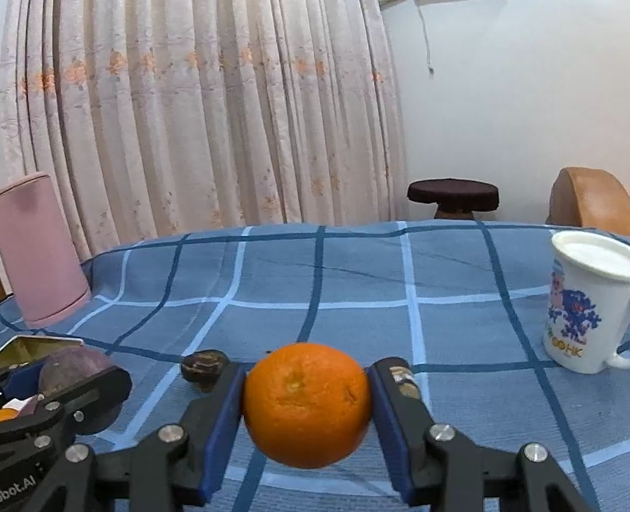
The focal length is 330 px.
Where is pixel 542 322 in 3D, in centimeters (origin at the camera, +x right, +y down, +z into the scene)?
(22.7, 5.9, 26.3)

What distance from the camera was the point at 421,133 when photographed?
2.355m

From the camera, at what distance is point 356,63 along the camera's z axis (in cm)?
193.0

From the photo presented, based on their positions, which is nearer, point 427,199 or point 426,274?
point 426,274

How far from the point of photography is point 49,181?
14.81 inches

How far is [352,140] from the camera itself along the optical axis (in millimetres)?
2060

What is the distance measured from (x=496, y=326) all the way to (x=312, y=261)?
0.730 feet

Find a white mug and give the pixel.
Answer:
(592, 302)

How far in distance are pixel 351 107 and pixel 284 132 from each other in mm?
704

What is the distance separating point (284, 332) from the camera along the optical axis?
0.309 metres

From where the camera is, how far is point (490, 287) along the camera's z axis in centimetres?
31.8

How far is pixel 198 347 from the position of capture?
0.295 metres

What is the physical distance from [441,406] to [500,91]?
2.483m

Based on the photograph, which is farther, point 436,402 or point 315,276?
point 315,276

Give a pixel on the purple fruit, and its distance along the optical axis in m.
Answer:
[74, 366], 0.121 m

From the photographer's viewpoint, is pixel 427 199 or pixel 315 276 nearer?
pixel 315 276

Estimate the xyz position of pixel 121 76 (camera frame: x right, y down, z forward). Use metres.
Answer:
(-0.678, -0.666, 0.894)

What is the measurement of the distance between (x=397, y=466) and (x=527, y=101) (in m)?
2.562

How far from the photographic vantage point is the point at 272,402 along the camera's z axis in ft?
0.306
